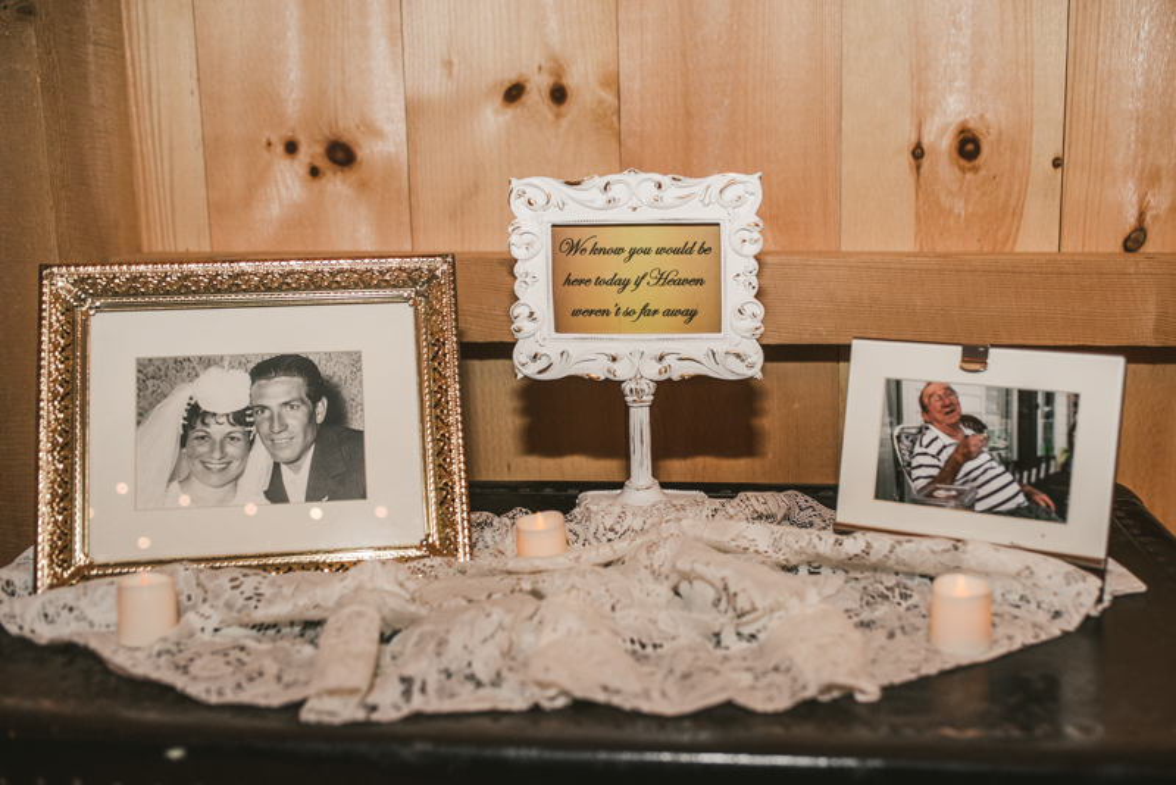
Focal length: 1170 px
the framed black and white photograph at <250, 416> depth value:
0.877 metres.
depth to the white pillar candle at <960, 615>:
0.724 metres.
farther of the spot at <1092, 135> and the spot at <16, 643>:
The spot at <1092, 135>.
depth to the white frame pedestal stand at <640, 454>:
0.963 metres.
